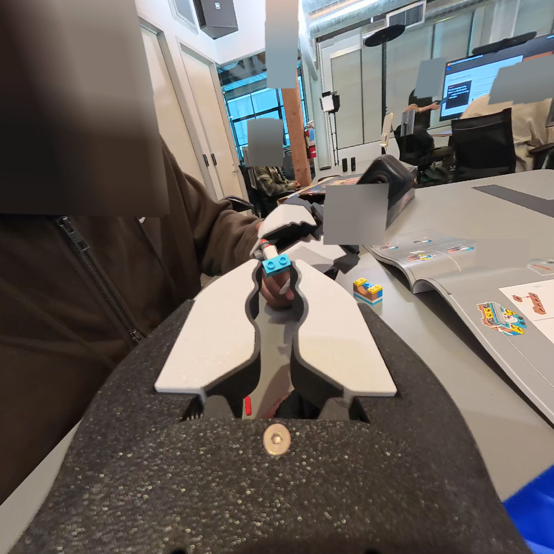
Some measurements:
how far between the white cylinder at pixel (x=269, y=251) and point (x=411, y=318)
[millimetres]
187 mm

Camera distance of the white cylinder at pixel (x=269, y=251)? [millimetres]
147 mm

Give me the depth of the grey table at pixel (x=449, y=374). [millimetres]
184 mm

For this image, determine the depth of point (x=176, y=375). [millimetres]
66 mm

What's the distance from my viewpoint to point (x=396, y=277)? [millimetres]
318 mm

